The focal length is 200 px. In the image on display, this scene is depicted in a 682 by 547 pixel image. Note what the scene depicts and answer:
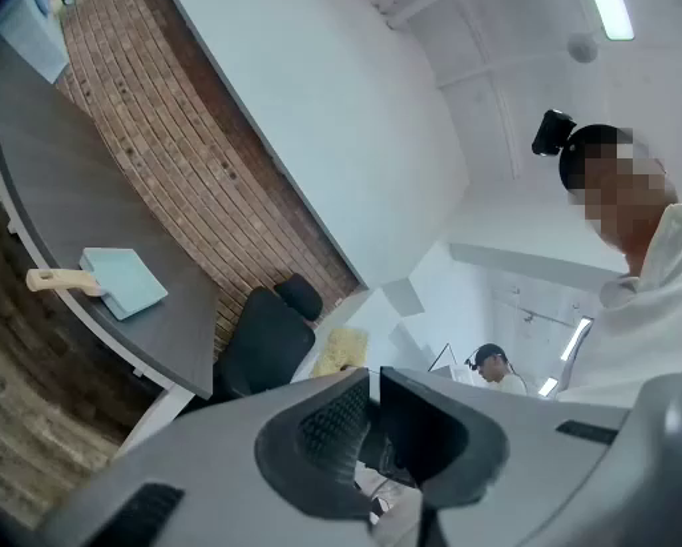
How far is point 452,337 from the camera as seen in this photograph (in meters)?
2.155

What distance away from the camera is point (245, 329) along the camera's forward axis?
3.062 ft

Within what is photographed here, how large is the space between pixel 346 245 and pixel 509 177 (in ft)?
5.905

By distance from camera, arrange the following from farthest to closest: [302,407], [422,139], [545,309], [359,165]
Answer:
[545,309], [422,139], [359,165], [302,407]

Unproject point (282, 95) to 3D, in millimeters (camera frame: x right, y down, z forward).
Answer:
(-334, -924, 840)

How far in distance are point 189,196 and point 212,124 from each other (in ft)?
1.291

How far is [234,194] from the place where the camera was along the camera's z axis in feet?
3.256

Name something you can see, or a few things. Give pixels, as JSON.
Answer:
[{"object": "pan", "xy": [121, 282]}]

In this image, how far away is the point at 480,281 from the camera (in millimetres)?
2299

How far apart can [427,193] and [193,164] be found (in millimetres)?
1610

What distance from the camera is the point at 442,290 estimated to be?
5.114 ft

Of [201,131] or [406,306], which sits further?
[406,306]

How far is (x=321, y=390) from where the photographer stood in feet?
0.271

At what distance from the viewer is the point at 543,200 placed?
1139mm

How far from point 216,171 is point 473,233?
1.798 m

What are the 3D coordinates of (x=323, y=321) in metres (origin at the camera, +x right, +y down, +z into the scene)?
(-0.128, 0.346, 1.439)

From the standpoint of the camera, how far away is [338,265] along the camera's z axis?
4.624 feet

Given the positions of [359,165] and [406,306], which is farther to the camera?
[406,306]
